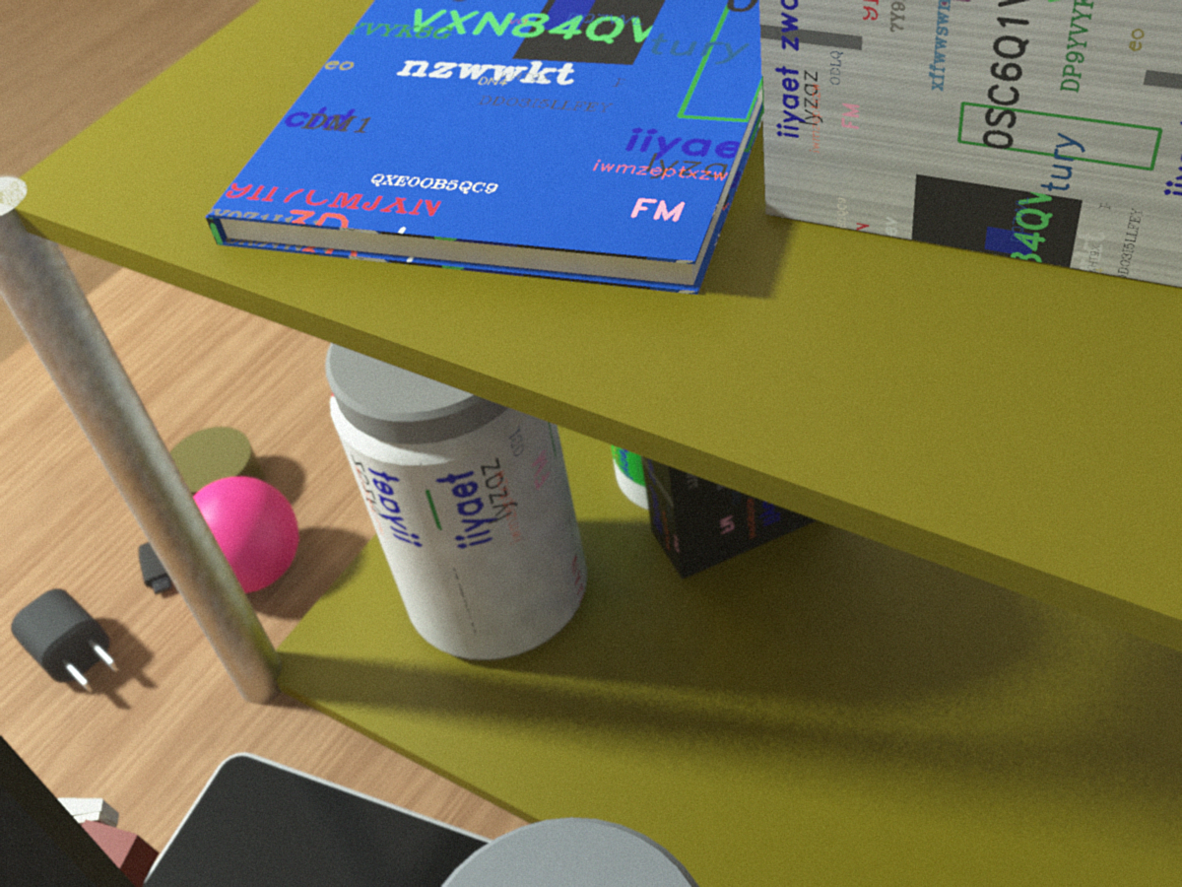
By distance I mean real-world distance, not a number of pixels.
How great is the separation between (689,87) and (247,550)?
0.976ft

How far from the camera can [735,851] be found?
451mm

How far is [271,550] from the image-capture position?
543mm

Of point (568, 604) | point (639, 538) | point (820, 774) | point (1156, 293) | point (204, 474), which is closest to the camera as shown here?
point (1156, 293)

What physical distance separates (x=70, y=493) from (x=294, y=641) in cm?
16.7

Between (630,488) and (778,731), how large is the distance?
0.130m

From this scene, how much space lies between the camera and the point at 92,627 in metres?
0.540

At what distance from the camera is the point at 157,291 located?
2.390 feet

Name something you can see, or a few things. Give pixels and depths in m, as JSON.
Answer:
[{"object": "jar", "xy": [462, 507], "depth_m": 0.445}]

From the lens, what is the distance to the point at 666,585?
533mm

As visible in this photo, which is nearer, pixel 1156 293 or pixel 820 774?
pixel 1156 293

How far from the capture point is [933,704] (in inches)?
18.93

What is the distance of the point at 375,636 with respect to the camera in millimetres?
534

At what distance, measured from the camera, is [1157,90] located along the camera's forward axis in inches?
9.66

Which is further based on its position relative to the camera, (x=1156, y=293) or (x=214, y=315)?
(x=214, y=315)

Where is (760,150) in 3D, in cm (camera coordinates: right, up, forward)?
(4.3, 7.5, 32.8)

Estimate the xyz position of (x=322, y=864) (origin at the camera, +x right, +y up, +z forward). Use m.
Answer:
(-0.098, -0.153, 0.468)

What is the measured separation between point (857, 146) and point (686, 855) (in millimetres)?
271
